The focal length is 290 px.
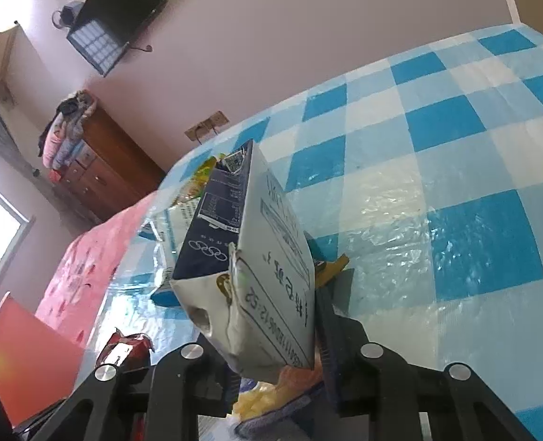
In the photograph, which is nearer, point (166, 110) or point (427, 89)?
point (427, 89)

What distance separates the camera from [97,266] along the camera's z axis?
83.1 cm

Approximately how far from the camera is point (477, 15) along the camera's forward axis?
76.1cm

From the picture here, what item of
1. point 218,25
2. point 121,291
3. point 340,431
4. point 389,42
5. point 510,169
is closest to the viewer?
point 340,431

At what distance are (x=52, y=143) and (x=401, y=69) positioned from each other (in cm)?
212.3

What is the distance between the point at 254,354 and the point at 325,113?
0.902 feet

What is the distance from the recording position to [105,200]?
218.3 centimetres

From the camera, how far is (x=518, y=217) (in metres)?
0.11

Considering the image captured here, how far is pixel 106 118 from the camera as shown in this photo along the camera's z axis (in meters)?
1.80

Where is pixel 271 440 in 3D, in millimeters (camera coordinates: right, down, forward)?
(-1, 98, 103)

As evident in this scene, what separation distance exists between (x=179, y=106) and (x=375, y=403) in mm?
1852

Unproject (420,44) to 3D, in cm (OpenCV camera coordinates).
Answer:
(64.0, -77.7, 98.1)

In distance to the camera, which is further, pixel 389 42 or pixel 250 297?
pixel 389 42

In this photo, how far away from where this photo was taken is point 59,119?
1.49 meters

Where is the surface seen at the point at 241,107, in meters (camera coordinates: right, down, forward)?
(-0.174, -0.634, 1.553)

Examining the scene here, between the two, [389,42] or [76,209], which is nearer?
[389,42]

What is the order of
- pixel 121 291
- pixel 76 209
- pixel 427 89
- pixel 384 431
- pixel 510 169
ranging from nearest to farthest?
pixel 384 431 < pixel 510 169 < pixel 427 89 < pixel 121 291 < pixel 76 209

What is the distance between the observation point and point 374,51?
108.9cm

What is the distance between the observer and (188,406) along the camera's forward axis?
6.2 cm

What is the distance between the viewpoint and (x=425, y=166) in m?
0.17

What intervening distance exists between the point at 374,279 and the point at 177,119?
185.6cm

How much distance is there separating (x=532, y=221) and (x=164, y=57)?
1.73 m

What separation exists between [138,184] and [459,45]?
212.5 cm
